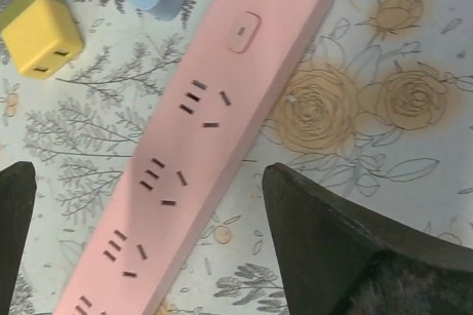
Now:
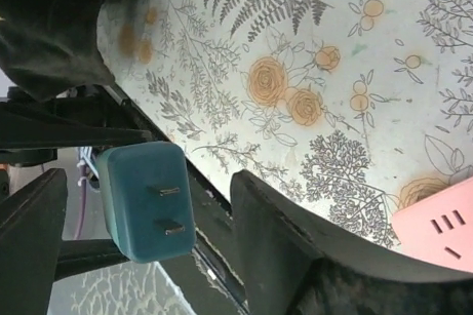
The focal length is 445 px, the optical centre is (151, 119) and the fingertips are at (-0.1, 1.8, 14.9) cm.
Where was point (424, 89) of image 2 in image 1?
[46, 201]
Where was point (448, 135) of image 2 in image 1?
[74, 234]
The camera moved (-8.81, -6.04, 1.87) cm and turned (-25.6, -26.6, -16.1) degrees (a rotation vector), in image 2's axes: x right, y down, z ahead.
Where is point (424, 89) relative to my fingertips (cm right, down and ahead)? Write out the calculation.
Match in image 1: (46, 201)
Lens distortion: small
Corrected for the turn = (46, 201) rotated by (25.6, 26.6, 16.1) degrees = (268, -6)
Parallax in x = 268 - 424 = -156 px
Pixels from centre = 268 - 151 = 117 px
Depth = (focal length × move right - pixels from centre × move ahead) / parallax = (445 × (-8.81) - 117 × 1.87) / (-156) = (-3920.45 - 218.79) / (-156) = -4139.24 / (-156) = 26.5 cm
Right of the camera = (x - centre x) × depth / focal length = (424 - 151) × 26.5 / 445 = 16.3 cm
Down from the camera = (y - centre y) × depth / focal length = (89 - 119) × 26.5 / 445 = -1.8 cm
Offset = (right, down, depth) - fingertips = (16.3, -1.8, 26.5) - (-0.1, 1.8, 14.9) = (16.4, -3.6, 11.6) cm
Between the fingers? no
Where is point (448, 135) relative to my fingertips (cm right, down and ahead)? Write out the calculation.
Match in image 1: (74, 234)
Lens distortion: small
Corrected for the turn = (74, 234) rotated by (25.6, 26.6, 16.1) degrees = (285, 35)
Parallax in x = 285 - 448 = -163 px
Pixels from centre = 285 - 151 = 134 px
Depth = (focal length × move right - pixels from centre × move ahead) / parallax = (445 × (-8.81) - 134 × 1.87) / (-163) = (-3920.45 - 250.58) / (-163) = -4171.03 / (-163) = 25.6 cm
Right of the camera ≈ 17.3 cm
Down from the camera ≈ 1.0 cm
Offset = (right, down, depth) - fingertips = (17.3, 1.0, 25.6) - (-0.1, 1.8, 14.9) = (17.4, -0.8, 10.7) cm
Between the fingers? no
